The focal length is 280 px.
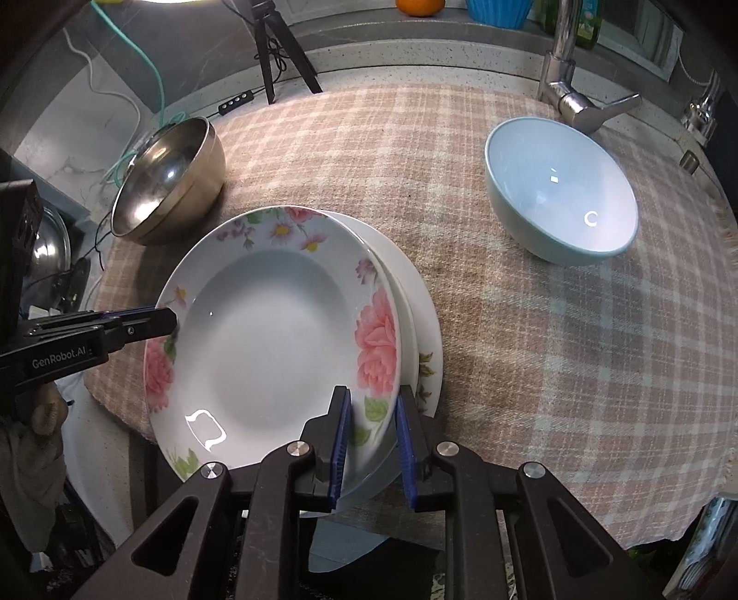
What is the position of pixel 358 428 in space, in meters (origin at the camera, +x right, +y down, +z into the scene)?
(-0.005, 0.048, 0.120)

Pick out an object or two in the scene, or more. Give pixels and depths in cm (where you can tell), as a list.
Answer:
- faucet (580, 110)
- tripod (292, 48)
- white plate (427, 333): 14.7 cm
- pale blue bowl (561, 194): 15.5 cm
- floral plate (272, 342): 16.5 cm

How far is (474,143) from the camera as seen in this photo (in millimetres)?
206

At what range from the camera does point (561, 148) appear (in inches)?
5.51

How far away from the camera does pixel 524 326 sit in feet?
0.55

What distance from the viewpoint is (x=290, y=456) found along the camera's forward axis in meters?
0.07

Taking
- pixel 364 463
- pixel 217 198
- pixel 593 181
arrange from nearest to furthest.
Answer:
pixel 364 463 < pixel 593 181 < pixel 217 198

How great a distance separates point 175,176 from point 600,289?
16.14 inches

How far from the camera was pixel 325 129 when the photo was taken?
24.4 cm

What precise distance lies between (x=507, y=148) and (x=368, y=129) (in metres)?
0.15

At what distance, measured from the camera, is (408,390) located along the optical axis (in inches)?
4.40

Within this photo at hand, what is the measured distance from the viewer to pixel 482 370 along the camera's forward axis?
0.16m

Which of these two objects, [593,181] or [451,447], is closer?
[451,447]

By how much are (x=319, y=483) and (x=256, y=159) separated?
11.93 inches

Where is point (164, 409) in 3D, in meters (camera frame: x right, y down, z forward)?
(-0.139, 0.060, 0.148)

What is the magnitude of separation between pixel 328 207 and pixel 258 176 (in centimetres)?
10.0

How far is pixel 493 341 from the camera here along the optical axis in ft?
0.55

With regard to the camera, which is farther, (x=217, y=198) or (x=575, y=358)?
(x=217, y=198)
